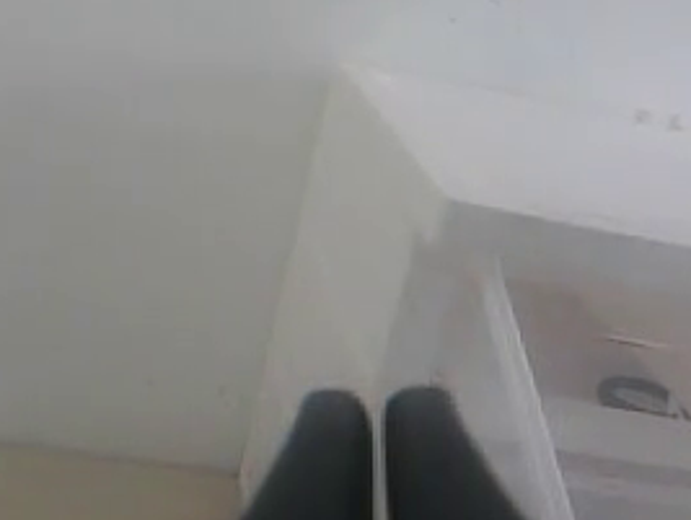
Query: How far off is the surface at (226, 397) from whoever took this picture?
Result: approximately 68.0 centimeters
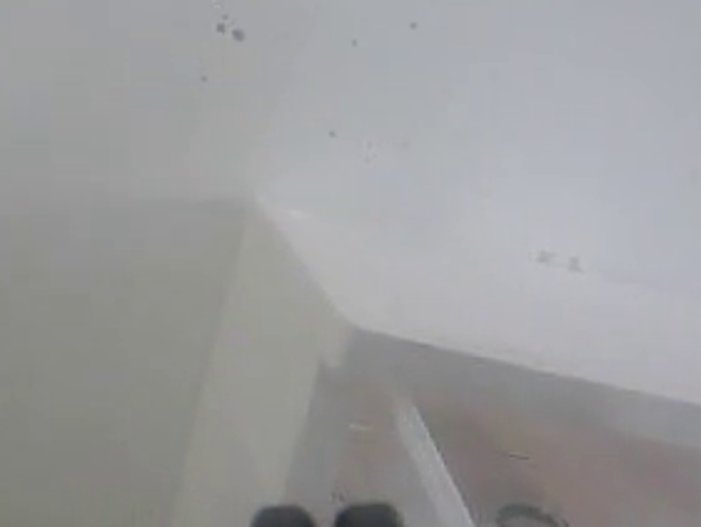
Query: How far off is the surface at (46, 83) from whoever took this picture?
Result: approximately 59.9 centimeters
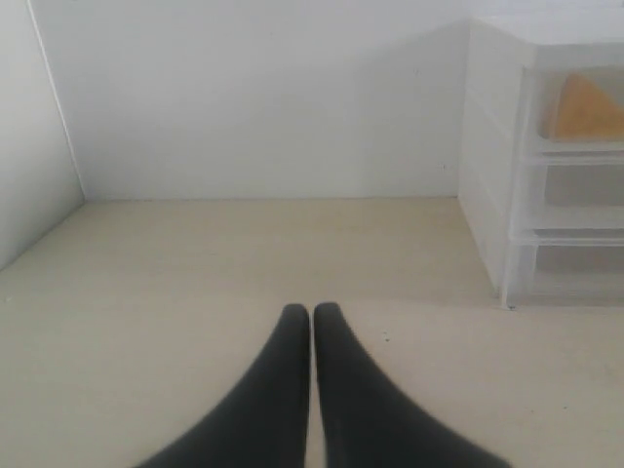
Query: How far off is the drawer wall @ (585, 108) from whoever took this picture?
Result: approximately 37.4 centimeters
